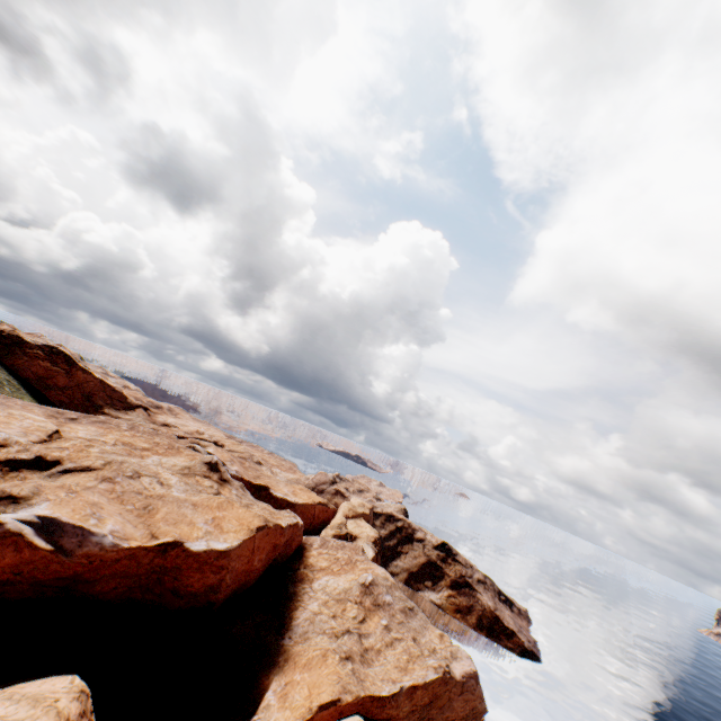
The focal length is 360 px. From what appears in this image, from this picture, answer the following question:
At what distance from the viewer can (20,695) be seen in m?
17.8

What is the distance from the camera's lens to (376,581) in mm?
42719

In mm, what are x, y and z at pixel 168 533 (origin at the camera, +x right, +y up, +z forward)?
(-15277, -13754, 28672)

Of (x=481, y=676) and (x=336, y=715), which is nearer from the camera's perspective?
(x=336, y=715)

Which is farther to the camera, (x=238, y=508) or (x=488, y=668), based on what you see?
(x=488, y=668)

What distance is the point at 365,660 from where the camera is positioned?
32969 millimetres

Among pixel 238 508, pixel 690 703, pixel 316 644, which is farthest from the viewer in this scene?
pixel 690 703

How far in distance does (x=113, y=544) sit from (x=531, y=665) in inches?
2558

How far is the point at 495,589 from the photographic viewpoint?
70.9 metres

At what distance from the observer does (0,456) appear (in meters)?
29.7

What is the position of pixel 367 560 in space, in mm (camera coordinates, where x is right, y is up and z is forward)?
(1000, -27318, 49250)

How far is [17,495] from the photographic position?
24.3 m

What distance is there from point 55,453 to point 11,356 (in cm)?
3495

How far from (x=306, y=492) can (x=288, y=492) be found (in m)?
5.20

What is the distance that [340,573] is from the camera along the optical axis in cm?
4681

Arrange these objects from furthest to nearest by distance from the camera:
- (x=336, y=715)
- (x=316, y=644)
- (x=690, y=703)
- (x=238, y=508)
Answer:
1. (x=690, y=703)
2. (x=238, y=508)
3. (x=316, y=644)
4. (x=336, y=715)

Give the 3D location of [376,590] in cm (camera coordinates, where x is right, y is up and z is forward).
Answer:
(190, -2676, 4188)

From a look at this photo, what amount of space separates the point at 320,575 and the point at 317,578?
2.37 ft

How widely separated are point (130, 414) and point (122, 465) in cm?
3827

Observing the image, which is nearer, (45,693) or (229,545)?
(45,693)

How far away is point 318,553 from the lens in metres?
50.7

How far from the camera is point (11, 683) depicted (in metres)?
19.1

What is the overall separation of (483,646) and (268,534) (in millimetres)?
44263
